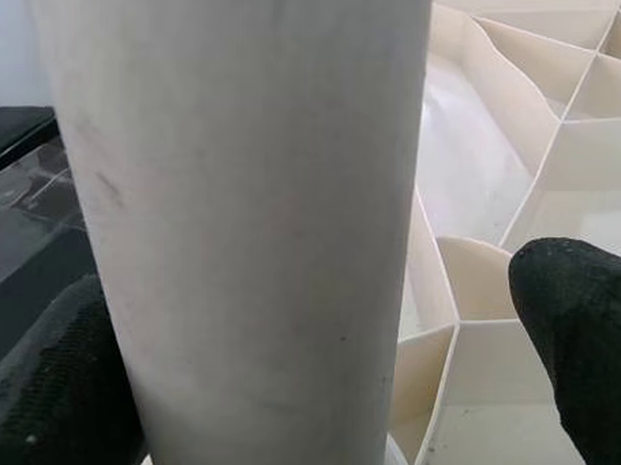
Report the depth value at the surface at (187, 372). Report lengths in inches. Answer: 2.5in
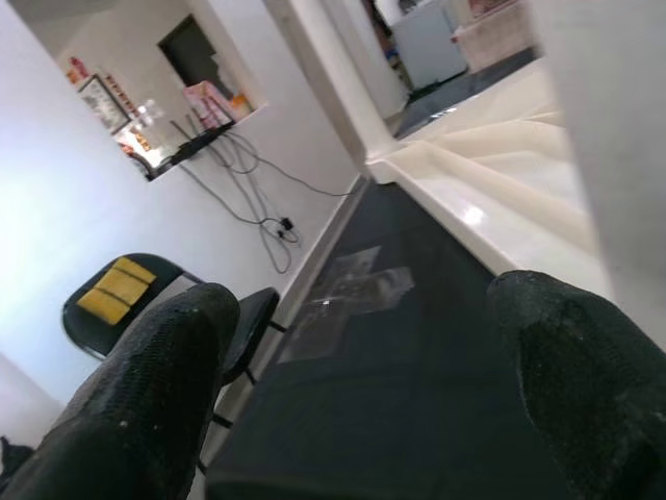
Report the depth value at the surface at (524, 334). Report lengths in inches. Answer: 3.2in
